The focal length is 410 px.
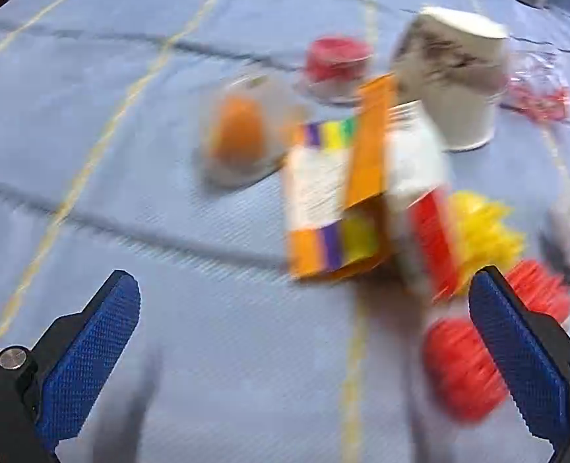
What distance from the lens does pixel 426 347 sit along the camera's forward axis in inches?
6.43

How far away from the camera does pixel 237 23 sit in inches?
12.38

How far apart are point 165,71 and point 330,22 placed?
0.536ft

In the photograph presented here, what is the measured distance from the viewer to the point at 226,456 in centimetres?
13.8

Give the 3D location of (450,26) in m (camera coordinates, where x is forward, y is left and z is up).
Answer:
(0.189, -0.092, 0.110)

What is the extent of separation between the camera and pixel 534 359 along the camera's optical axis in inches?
2.82

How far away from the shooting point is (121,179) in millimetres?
209

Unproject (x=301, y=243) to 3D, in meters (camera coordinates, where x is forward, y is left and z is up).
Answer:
(0.194, -0.008, -0.006)

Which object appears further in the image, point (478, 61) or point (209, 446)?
point (478, 61)

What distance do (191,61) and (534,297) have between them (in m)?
0.266

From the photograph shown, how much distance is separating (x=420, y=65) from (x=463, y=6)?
0.291 m

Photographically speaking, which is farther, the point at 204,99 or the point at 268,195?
the point at 204,99

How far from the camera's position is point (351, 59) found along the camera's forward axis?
0.809ft

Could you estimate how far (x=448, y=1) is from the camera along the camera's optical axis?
40.5 cm

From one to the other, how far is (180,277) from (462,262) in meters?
0.125

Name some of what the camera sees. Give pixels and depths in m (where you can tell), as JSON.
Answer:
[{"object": "clear cup", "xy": [239, 132]}, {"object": "orange carton", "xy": [338, 212]}, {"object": "red netting", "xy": [463, 370], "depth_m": 0.143}, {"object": "paper cup", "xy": [456, 80], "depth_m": 0.210}]

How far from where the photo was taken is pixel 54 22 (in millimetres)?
292

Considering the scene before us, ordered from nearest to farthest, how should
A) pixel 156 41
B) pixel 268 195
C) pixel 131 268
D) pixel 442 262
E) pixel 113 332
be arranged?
pixel 113 332, pixel 442 262, pixel 131 268, pixel 268 195, pixel 156 41
